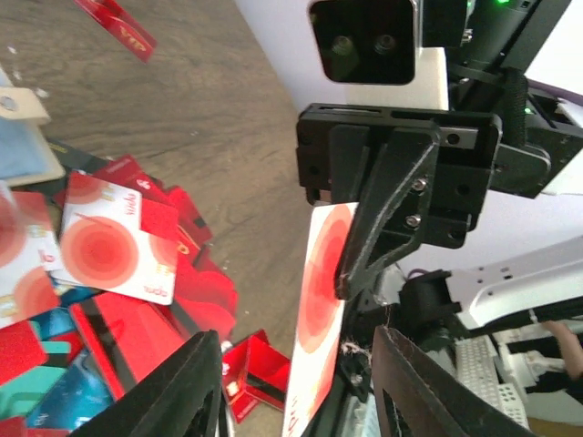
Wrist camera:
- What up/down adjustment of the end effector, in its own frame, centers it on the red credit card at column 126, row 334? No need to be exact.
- down: 10 cm
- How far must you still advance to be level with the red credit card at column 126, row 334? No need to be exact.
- around 11 cm
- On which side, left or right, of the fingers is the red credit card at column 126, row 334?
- left
